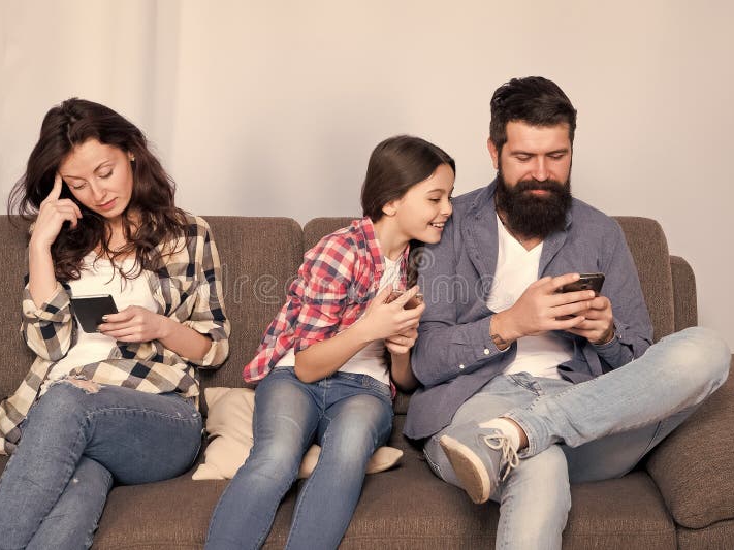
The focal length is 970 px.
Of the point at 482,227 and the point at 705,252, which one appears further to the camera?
the point at 705,252

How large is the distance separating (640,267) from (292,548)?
4.64 feet

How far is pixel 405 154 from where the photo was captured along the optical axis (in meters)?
2.68

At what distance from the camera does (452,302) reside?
8.80 feet

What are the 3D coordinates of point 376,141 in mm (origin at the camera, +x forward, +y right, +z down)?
(3713, 36, -511)

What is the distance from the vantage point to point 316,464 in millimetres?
2352

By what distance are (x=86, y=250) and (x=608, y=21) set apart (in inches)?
84.9

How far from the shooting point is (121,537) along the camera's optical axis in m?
2.20

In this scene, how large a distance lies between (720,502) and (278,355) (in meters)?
1.20

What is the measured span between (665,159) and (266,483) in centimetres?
229

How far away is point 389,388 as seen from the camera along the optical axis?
109 inches

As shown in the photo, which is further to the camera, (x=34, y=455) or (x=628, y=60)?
(x=628, y=60)

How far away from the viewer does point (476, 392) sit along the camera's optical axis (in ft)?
8.49

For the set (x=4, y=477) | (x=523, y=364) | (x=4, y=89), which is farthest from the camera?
(x=4, y=89)

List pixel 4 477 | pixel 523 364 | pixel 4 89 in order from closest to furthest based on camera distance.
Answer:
pixel 4 477
pixel 523 364
pixel 4 89

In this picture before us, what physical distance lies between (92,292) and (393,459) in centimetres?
96

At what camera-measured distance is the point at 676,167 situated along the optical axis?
3.82 metres

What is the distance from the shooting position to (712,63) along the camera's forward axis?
12.3 feet

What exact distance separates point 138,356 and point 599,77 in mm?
2089

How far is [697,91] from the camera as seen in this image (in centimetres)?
376

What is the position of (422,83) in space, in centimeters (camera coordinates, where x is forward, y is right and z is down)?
(369, 21, -73)

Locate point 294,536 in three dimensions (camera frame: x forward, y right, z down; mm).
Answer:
(2180, -163, 589)

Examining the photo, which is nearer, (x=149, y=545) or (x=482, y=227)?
(x=149, y=545)
